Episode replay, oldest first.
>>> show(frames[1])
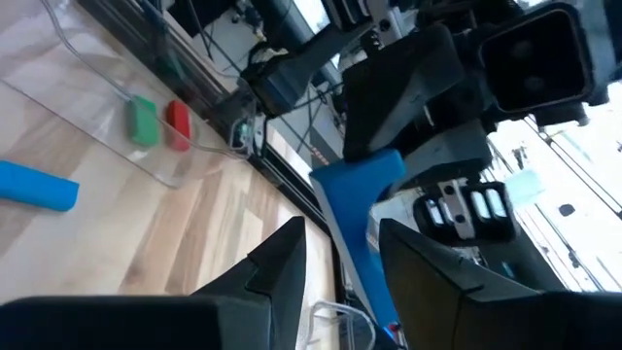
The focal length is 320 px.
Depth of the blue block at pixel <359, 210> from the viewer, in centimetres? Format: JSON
{"estimate_cm": 13.0}
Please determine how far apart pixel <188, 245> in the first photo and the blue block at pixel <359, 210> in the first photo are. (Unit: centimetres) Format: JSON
{"estimate_cm": 31.0}
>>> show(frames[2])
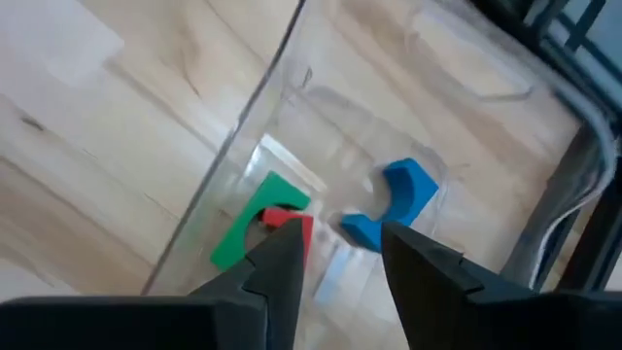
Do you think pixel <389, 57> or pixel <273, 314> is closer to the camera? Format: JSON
{"estimate": "pixel <273, 314>"}
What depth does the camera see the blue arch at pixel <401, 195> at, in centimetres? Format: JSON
{"estimate_cm": 22.4}
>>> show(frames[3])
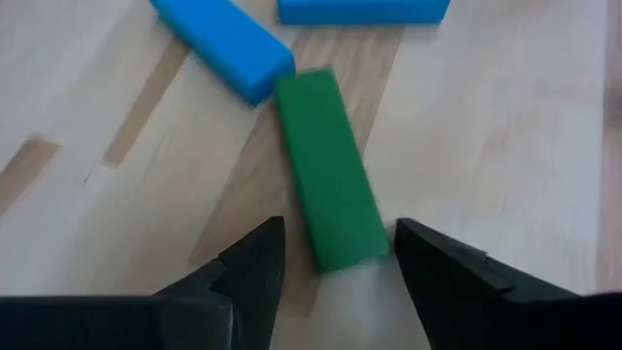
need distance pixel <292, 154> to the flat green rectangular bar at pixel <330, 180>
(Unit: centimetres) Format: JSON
{"estimate_cm": 1.6}
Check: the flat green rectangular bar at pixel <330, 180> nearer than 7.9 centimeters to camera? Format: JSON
{"estimate": false}
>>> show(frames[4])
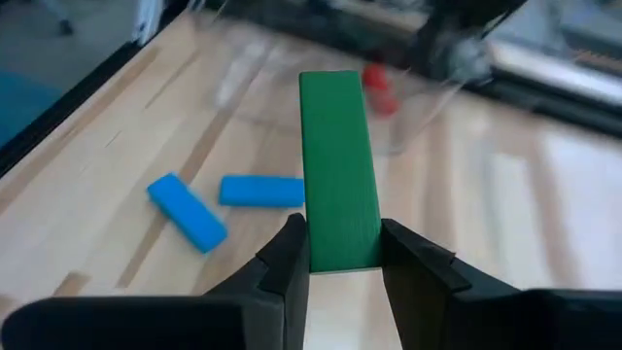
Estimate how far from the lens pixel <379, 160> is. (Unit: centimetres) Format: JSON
{"estimate_cm": 34.9}
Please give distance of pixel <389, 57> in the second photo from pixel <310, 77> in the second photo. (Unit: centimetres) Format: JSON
{"estimate_cm": 7.0}
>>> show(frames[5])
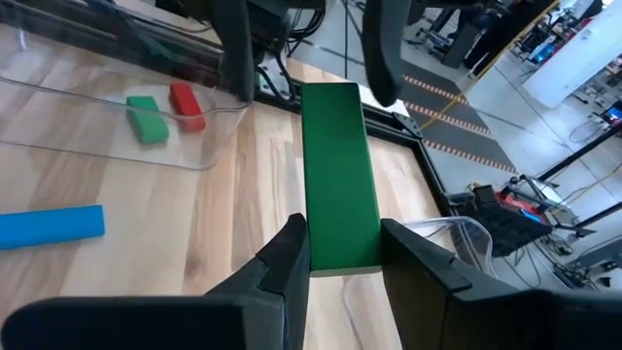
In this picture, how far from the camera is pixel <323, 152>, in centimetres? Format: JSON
{"estimate_cm": 11.7}
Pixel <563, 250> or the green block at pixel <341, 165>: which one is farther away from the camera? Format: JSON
{"estimate": "pixel <563, 250>"}
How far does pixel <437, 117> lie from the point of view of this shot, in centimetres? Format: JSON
{"estimate_cm": 324.9}
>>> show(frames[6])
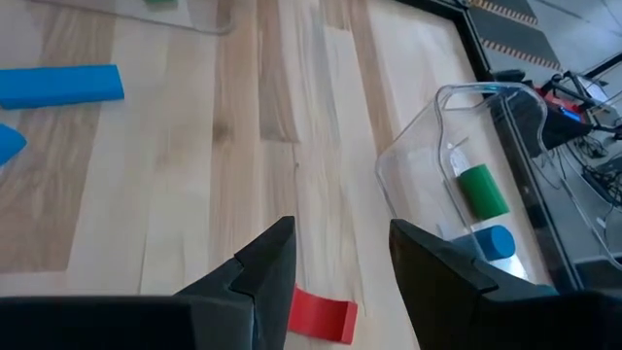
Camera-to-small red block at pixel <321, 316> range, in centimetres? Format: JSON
{"estimate_cm": 24.1}
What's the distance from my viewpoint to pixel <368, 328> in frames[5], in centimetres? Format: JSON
{"estimate_cm": 34.3}
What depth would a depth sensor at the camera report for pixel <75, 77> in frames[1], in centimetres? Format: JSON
{"estimate_cm": 34.6}
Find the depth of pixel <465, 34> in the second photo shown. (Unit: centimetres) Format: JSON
{"estimate_cm": 27.4}
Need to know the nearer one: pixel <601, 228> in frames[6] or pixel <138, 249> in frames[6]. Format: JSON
{"estimate": "pixel <138, 249> in frames[6]"}
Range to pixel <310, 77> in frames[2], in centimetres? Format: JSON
{"estimate_cm": 23.2}
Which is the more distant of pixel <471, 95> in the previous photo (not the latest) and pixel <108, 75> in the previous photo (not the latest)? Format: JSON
{"estimate": "pixel <471, 95> in the previous photo (not the latest)"}
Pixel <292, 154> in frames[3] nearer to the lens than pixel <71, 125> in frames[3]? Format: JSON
{"estimate": true}
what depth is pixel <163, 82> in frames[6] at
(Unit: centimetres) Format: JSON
{"estimate_cm": 28.2}
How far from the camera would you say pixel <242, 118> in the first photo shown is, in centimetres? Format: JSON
{"estimate_cm": 54.0}
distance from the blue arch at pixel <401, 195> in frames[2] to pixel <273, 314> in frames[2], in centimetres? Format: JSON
{"estimate_cm": 17.4}
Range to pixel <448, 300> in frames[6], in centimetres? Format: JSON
{"estimate_cm": 6.7}
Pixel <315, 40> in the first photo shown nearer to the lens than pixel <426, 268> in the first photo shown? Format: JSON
{"estimate": false}
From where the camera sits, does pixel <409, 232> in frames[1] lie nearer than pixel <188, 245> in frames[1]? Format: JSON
{"estimate": true}
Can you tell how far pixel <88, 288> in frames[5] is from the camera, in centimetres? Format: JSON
{"estimate_cm": 25.0}
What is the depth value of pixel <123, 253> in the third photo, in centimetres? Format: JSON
{"estimate_cm": 11.1}
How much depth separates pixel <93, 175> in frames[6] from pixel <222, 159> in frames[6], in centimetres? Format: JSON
{"estimate_cm": 4.7}
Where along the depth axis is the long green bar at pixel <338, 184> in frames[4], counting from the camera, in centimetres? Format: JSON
{"estimate_cm": 10.2}
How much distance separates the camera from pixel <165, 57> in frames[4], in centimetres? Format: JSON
{"estimate_cm": 38.0}
